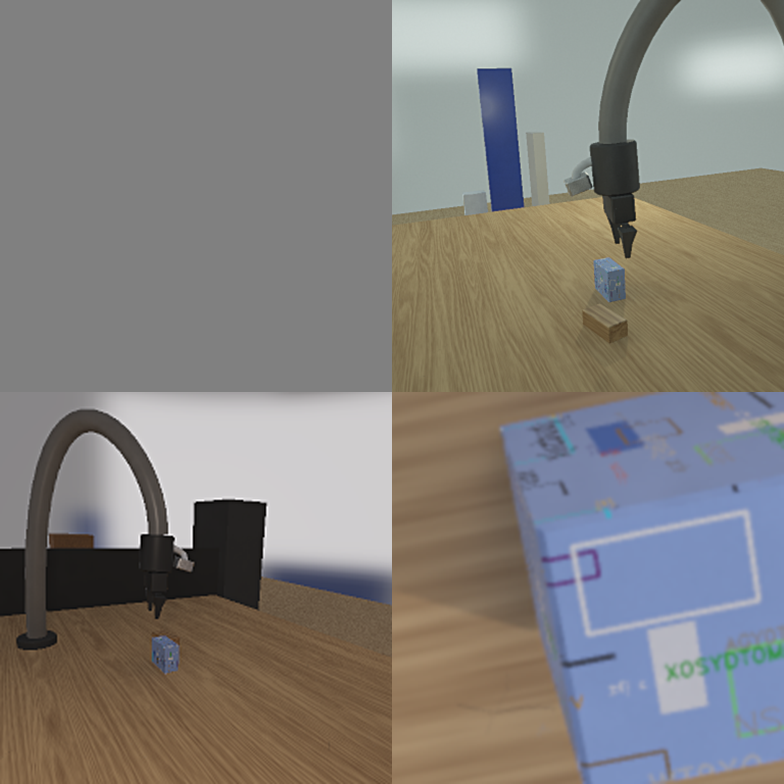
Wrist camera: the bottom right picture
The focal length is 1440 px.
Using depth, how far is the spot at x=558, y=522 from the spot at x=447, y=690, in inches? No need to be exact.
About 3 in
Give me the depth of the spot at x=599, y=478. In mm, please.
About 166 mm
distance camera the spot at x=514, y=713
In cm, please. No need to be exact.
About 22 cm
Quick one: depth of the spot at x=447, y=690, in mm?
About 216 mm
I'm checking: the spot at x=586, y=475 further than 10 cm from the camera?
Yes
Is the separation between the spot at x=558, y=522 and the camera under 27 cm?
Yes
